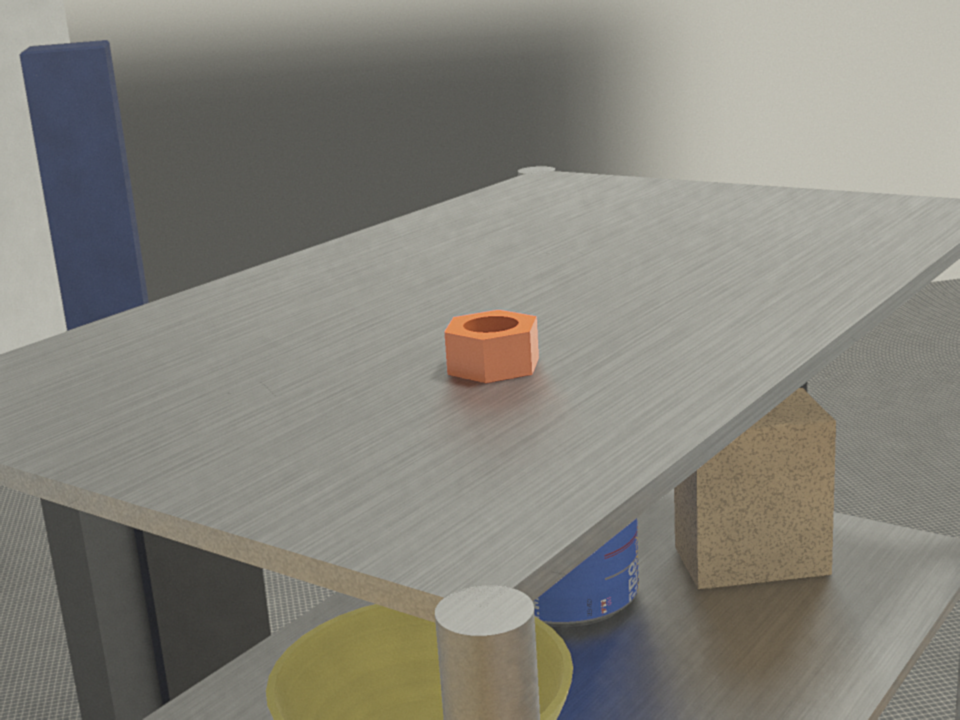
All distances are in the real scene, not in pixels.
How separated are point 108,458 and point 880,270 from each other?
0.278m

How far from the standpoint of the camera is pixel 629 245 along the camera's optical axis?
0.526m

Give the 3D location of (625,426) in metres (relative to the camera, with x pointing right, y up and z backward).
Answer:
(0.038, -0.017, -0.343)

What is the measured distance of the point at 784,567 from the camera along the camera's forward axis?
585mm

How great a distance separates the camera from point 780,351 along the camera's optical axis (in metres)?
0.392

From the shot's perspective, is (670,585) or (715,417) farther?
(670,585)

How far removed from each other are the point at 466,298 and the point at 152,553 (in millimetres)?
2063

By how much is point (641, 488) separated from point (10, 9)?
5665mm

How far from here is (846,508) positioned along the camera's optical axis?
12.086ft

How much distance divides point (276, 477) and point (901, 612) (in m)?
0.335

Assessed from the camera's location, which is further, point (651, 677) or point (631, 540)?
point (631, 540)

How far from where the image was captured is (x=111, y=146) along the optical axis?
2258 millimetres

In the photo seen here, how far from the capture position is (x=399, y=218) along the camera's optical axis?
60.0cm

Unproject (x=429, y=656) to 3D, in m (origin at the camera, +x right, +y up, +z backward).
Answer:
(-0.020, -0.118, -0.518)

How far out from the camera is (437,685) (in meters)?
0.512

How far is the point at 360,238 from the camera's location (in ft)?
1.860

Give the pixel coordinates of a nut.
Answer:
(494, 349)

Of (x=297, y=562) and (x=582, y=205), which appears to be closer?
(x=297, y=562)
